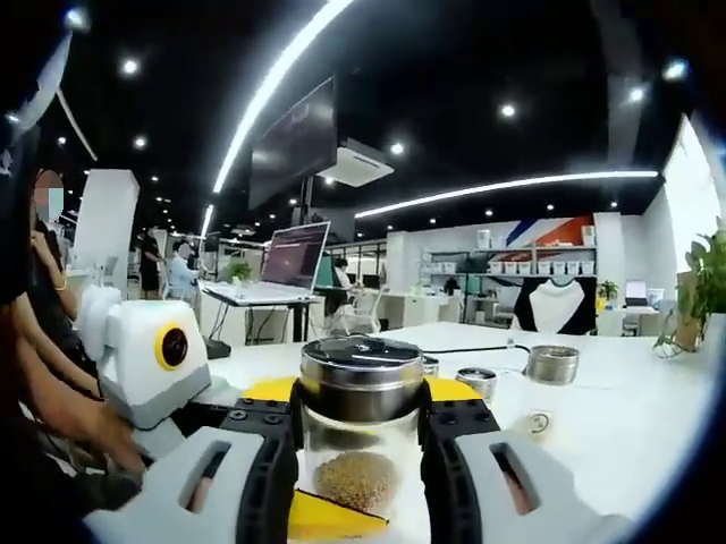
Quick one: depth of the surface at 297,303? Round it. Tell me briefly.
Approximately 0.7 metres.

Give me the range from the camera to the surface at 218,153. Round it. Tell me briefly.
Estimated at 3.0 metres.

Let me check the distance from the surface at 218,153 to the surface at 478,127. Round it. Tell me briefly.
3.8 metres

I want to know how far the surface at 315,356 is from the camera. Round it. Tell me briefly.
Depth: 0.1 metres.

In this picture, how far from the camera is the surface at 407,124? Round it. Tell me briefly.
Somewhere near 2.5 metres.

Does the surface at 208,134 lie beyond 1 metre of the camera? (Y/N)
Y.

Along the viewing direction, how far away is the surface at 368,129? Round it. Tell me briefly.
Its depth is about 2.7 metres.

